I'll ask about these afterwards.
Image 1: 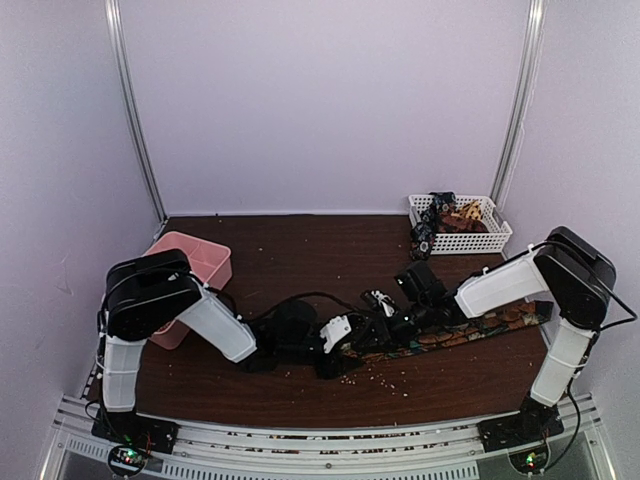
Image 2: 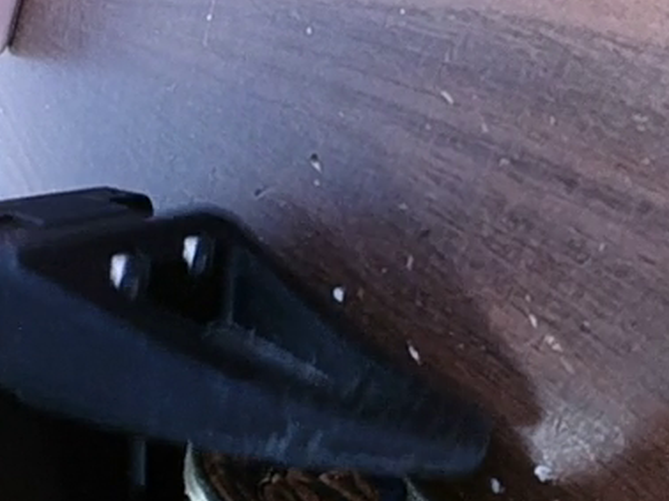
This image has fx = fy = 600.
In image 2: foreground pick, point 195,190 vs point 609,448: Point 609,448
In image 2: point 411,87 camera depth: 10.6 cm
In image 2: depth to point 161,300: 10.7 cm
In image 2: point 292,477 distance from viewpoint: 10.1 cm
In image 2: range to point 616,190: 7.9 cm
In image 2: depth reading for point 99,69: 22.4 cm
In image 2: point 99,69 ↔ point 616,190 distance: 20.9 cm
